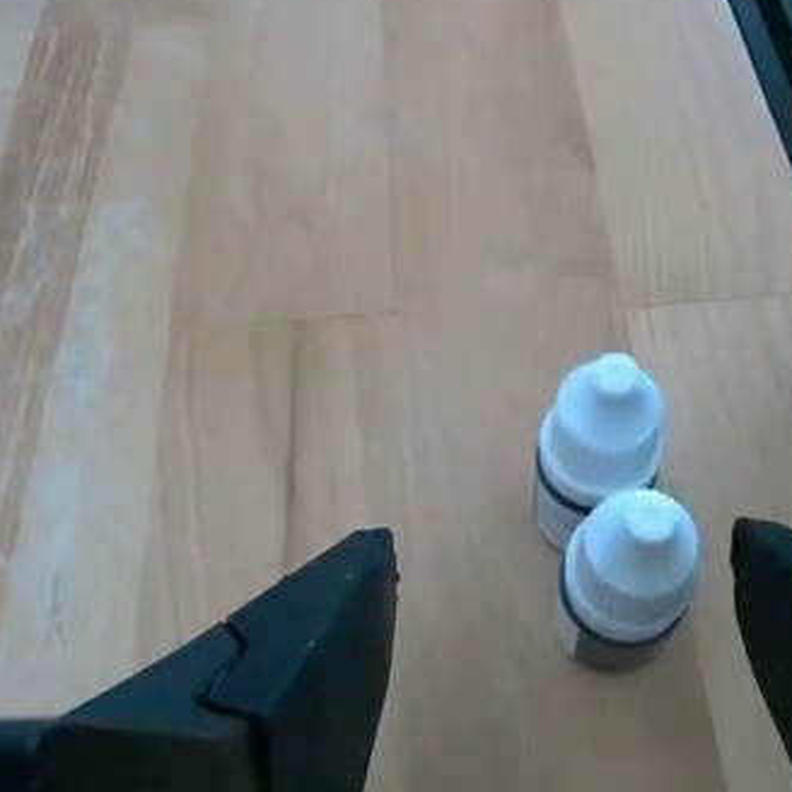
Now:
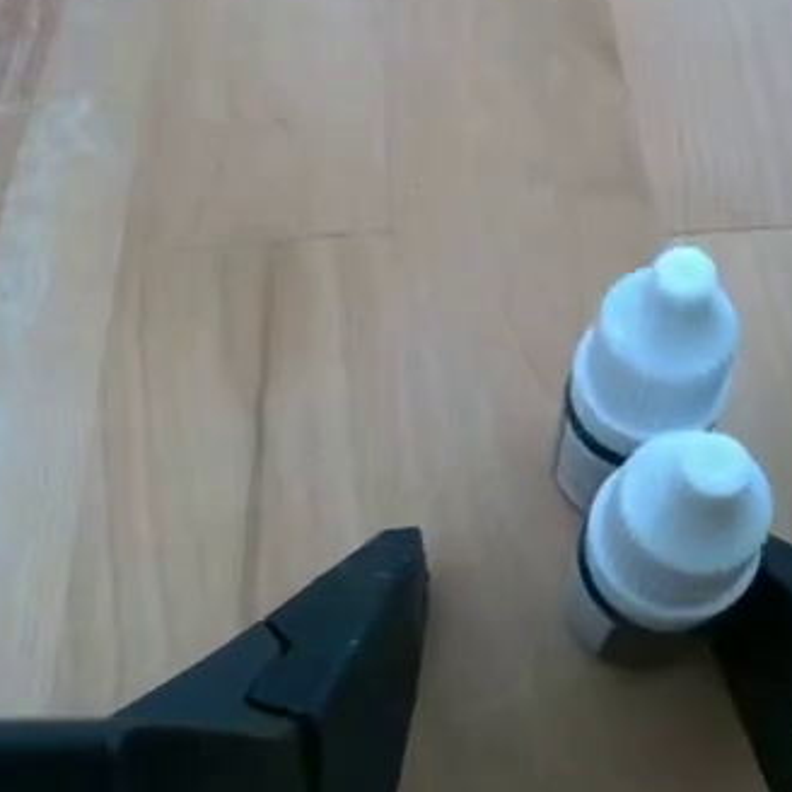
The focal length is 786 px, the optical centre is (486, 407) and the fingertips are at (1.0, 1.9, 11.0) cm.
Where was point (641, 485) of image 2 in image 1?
[599, 533]
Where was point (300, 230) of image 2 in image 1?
[320, 312]
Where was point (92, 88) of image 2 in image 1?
[141, 190]
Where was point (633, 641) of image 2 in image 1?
[602, 649]
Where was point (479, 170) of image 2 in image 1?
[470, 256]
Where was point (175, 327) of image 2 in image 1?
[217, 397]
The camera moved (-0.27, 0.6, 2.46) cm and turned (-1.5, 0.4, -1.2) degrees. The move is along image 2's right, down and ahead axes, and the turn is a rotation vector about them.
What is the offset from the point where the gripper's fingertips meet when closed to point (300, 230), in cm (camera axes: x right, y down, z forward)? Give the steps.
Match in image 1: (320, 312)
Lens distortion: small
Without the rotation = (320, 312) rotated by (1.5, -0.4, 1.2) degrees = (316, 287)
Disparity in y = 287 - 230 = 57 px
Pixels from centre = 287 - 407 = -120 px
Depth = (focal length × move down - pixels from centre × move ahead) / disparity = (786 × 0.6 - (-120) × 2.46) / 57 = (471.6 - (-295.2)) / 57 = 766.8 / 57 = 13.5 cm
Right of the camera = (x - centre x) × depth / focal length = (300 - 486) × 13.5 / 786 = -3.2 cm
Down from the camera = (y - centre y) × depth / focal length = (230 - 407) × 13.5 / 786 = -3.0 cm
Offset = (right, down, depth) - fingertips = (-3.2, -3.0, 13.5) - (1.0, 1.9, 11.0) = (-4.2, -4.9, 2.5) cm
If I closed now, would that point be between the fingertips? no
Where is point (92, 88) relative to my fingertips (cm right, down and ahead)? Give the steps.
Match in image 1: (141, 190)
Lens distortion: small
Without the rotation = (141, 190) rotated by (1.5, -0.4, 1.2) degrees = (137, 160)
Disparity in y = 160 - 88 = 72 px
Pixels from centre = 160 - 407 = -247 px
Depth = (focal length × move down - pixels from centre × move ahead) / disparity = (786 × 0.6 - (-247) × 2.46) / 72 = (471.6 - (-607.62)) / 72 = 1079.22 / 72 = 15.0 cm
Right of the camera = (x - centre x) × depth / focal length = (92 - 486) × 15.0 / 786 = -7.5 cm
Down from the camera = (y - centre y) × depth / focal length = (88 - 407) × 15.0 / 786 = -6.1 cm
Offset = (right, down, depth) - fingertips = (-7.5, -6.1, 15.0) - (1.0, 1.9, 11.0) = (-8.5, -8.0, 4.0) cm
If I closed now, would that point be between the fingertips? no
